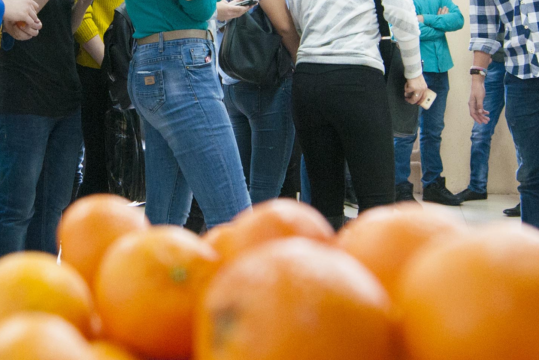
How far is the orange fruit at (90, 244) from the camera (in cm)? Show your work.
Endpoints: (124, 198), (66, 263)
Real size ≈ 7.7 cm
Size in the image = √((124 - 66)² + (263 - 198)²) = 87 px
Focal length ≈ 720 px
Depth = focal length · real size / size in the image = 720 · 7.7 / 87 = 63.7 cm
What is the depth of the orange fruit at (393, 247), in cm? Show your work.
Endpoints: (459, 221), (389, 294)
Real size ≈ 7.2 cm
Size in the image = √((459 - 389)² + (294 - 221)²) = 101 px
Depth = focal length · real size / size in the image = 720 · 7.2 / 101 = 51.3 cm
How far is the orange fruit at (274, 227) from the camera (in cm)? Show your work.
Endpoints: (204, 239), (323, 217)
Real size ≈ 9.2 cm
Size in the image = √((323 - 204)² + (239 - 217)²) = 121 px
Depth = focal length · real size / size in the image = 720 · 9.2 / 121 = 54.7 cm
